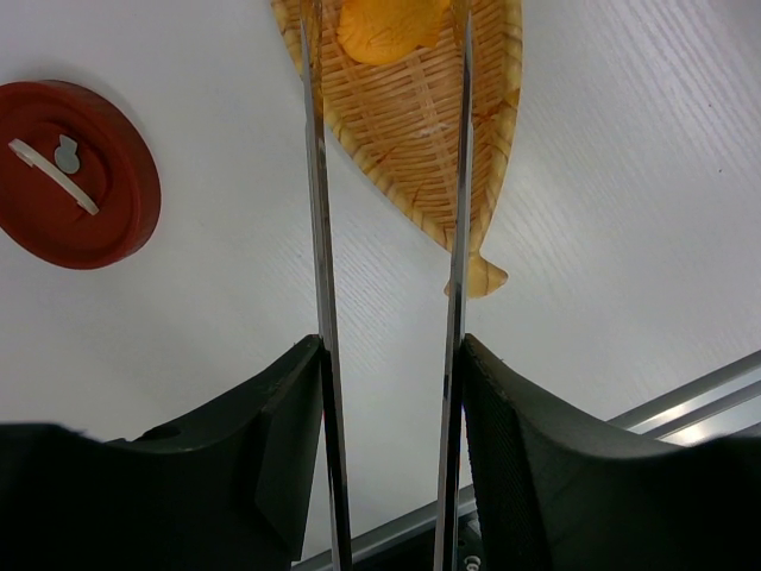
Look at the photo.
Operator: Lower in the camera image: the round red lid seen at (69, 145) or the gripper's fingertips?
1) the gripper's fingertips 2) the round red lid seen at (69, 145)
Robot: 1)
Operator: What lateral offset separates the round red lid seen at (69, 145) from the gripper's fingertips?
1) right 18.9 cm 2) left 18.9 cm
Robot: 2)
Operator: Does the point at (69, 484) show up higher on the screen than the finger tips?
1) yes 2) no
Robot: 2)
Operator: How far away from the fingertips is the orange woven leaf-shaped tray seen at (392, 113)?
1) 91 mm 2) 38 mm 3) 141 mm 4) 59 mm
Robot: 3)
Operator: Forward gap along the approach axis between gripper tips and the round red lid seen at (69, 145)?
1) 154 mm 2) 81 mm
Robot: 1)
